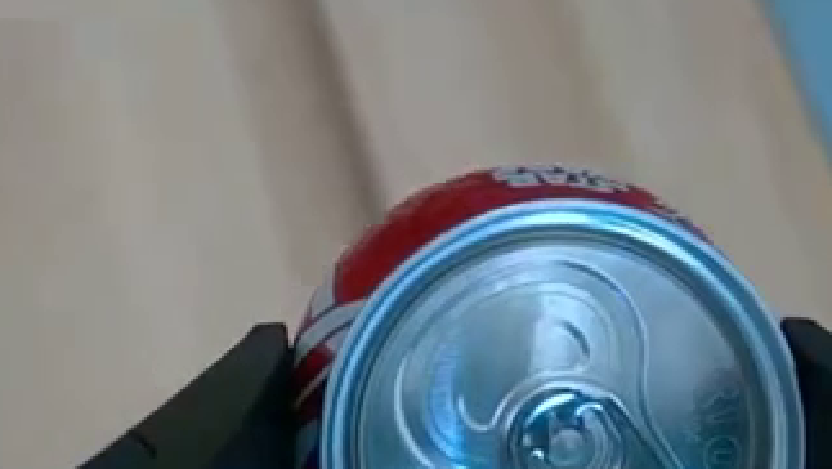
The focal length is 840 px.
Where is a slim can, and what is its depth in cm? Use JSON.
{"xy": [552, 439], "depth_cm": 8.8}
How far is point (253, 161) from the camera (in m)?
0.367
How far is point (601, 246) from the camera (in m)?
0.089
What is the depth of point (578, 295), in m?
0.089
